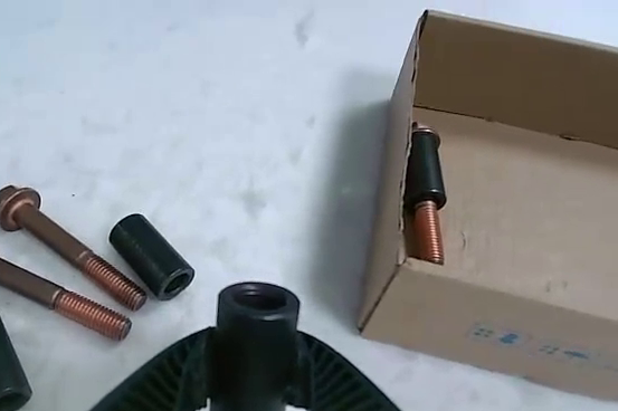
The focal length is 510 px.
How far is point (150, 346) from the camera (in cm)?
17.8
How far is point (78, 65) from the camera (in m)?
0.262
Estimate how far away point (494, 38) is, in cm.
20.7
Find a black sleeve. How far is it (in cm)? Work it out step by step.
Pixel: (253, 369)
Opposite edges: (210, 365), (307, 365)
Span in the image = 307 - 210 = 97 px
Real span ≈ 2.3 cm
Depth = focal length × real span / span in the image = 510 × 2.3 / 97 = 12.1 cm
